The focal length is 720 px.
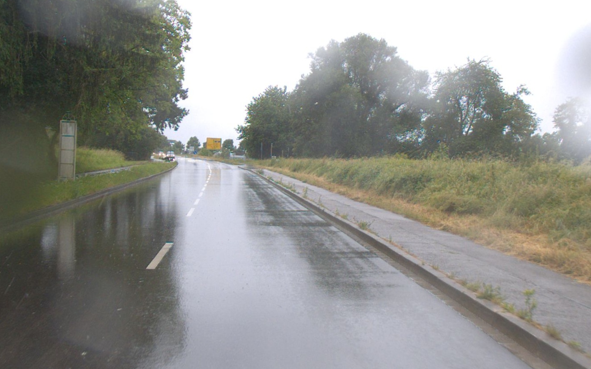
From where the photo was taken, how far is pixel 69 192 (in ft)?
72.6

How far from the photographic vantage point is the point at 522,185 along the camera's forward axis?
1712 centimetres

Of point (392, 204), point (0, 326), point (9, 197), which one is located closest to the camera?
point (9, 197)

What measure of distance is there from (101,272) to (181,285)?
4.83 ft

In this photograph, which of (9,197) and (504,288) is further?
(9,197)

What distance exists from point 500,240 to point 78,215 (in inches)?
572

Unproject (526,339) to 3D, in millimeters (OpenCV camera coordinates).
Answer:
(1996, 1275, 6344)

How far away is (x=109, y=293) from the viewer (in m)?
8.00

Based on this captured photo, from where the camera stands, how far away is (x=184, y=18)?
142ft

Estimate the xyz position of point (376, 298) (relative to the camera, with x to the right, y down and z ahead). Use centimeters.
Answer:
(89, 120, 798)

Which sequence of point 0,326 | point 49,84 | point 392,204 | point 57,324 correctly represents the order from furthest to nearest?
point 49,84 > point 0,326 > point 392,204 > point 57,324

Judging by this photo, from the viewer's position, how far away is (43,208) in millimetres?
18229

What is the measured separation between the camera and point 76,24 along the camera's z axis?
28.4 m

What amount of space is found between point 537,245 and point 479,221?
3.68m

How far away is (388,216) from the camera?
1812cm

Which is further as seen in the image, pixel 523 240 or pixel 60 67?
pixel 60 67

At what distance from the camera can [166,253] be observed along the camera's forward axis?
37.5ft

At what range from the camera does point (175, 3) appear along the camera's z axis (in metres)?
42.9

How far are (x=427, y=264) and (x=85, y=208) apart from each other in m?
17.0

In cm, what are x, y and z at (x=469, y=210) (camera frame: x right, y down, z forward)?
(421, 61, 1762)

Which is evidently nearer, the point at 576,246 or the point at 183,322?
the point at 183,322

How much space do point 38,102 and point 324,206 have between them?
12.7 m

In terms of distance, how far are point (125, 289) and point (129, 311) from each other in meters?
1.14
